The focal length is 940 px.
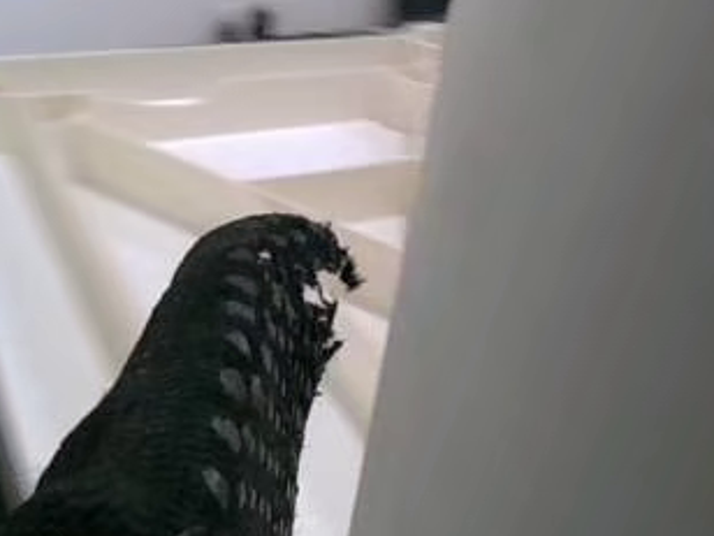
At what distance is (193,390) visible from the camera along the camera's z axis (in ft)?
0.222

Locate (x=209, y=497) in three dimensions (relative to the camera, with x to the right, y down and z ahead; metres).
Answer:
(-0.010, 0.015, 0.064)

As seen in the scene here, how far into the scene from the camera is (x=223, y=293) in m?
0.077

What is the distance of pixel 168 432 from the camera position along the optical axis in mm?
65

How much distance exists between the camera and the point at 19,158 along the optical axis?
461 mm

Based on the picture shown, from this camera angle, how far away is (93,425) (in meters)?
0.067

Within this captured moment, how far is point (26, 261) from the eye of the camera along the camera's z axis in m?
0.391

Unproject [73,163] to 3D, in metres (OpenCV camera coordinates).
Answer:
(-0.137, -0.051, 0.459)

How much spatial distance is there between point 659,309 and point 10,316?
1.106 ft

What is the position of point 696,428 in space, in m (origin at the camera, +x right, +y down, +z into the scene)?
(0.020, 0.010, 0.056)

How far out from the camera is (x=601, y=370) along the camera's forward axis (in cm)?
5.6

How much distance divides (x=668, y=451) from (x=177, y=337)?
3.7cm

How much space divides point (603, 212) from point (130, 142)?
1.405ft

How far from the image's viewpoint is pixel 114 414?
2.64 inches

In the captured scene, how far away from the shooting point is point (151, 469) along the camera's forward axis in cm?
6.4
